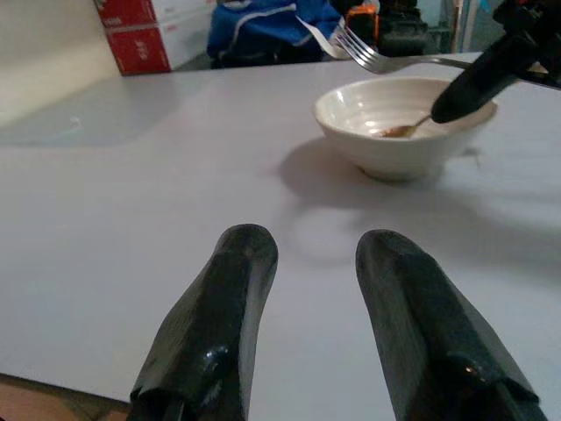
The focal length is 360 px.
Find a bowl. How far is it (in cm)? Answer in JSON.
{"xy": [394, 122], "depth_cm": 36.6}
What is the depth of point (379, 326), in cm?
8.4
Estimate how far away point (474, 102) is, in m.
0.246
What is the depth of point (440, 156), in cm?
27.9
